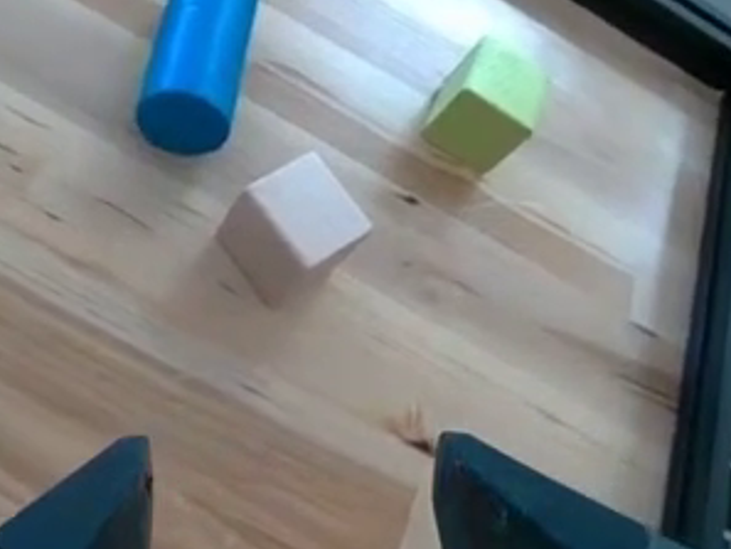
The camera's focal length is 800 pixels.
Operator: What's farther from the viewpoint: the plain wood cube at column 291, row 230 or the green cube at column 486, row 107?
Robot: the green cube
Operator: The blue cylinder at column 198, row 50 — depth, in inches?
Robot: approx. 9.7 inches
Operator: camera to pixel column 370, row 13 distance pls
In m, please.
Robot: approx. 0.326 meters
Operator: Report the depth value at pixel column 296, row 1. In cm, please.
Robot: approx. 31.2 centimeters
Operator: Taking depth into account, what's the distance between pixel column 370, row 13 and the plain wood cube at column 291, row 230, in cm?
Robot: approx. 13.2 centimeters
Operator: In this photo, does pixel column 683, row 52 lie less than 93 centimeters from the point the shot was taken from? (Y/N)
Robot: Y
